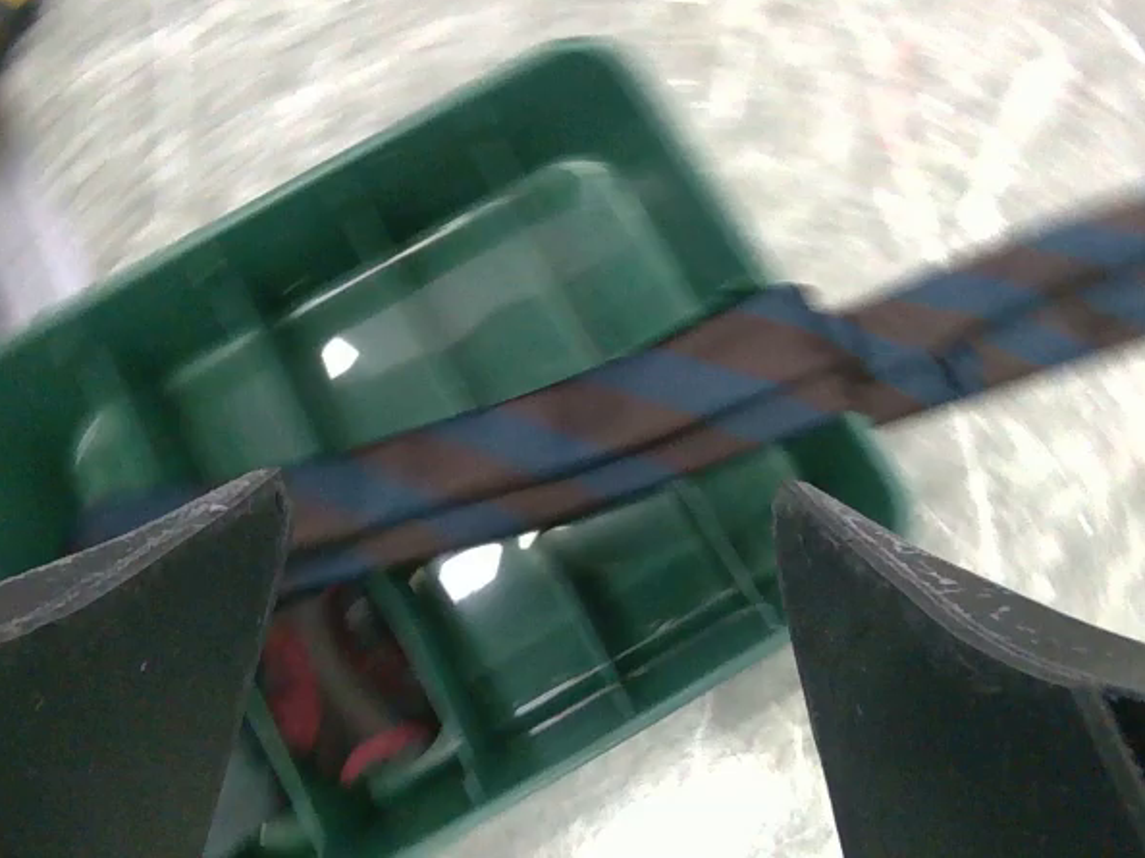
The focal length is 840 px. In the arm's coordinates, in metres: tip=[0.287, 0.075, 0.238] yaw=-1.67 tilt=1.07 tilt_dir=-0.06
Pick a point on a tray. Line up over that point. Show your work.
Tray: at (579, 58)
Where the gripper would land: (582, 533)
Error right in the image: about 0.000 m
Error up in the image: about 0.181 m
Image right, in the arm's axes = (cos(yaw), sin(yaw)) = (cos(-1.67), sin(-1.67)) = (-0.099, -0.995)
Image up, in the arm's axes = (-sin(yaw), cos(yaw)) = (0.995, -0.099)
Move = error right * image right + error up * image up = 0.000 * (-0.099, -0.995) + 0.181 * (0.995, -0.099) = (0.180, -0.018) m
Goal = tip + move = (0.287, 0.075) + (0.180, -0.018) = (0.467, 0.057) m
Length of the move = sqrt(0.180^2 + (-0.018)^2) = 0.181 m
Lined up before moving (within 0.02 m)? 0.181 >= 0.02, so no
